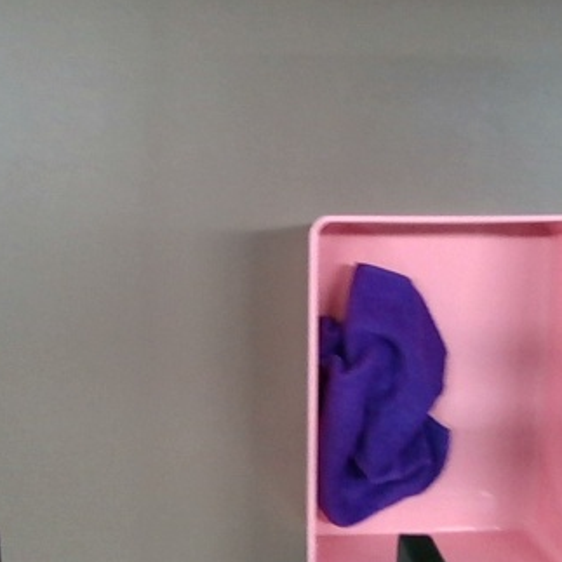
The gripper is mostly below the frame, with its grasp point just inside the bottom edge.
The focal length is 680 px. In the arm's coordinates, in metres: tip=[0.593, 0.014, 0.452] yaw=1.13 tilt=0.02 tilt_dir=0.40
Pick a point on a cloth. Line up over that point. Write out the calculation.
Cloth: pixel (381, 359)
Going straight down, the gripper lands at: (225, 303)
Offset right in the image ~ 0.135 m
Offset up in the image ~ -0.044 m
Image right, in the arm's axes = (cos(yaw), sin(yaw)) = (cos(1.13), sin(1.13)) = (0.427, 0.904)
Image up, in the arm's axes = (-sin(yaw), cos(yaw)) = (-0.904, 0.427)
Move = offset right * image right + offset up * image up = 0.135 * (0.427, 0.904) + (-0.044) * (-0.904, 0.427) = (0.097, 0.103) m
Goal = tip + move = (0.593, 0.014) + (0.097, 0.103) = (0.690, 0.117) m
Distance to move = sqrt(0.097**2 + 0.103**2) = 0.141 m
Lined up to begin with (within 0.02 m)? 0.141 >= 0.02, so no
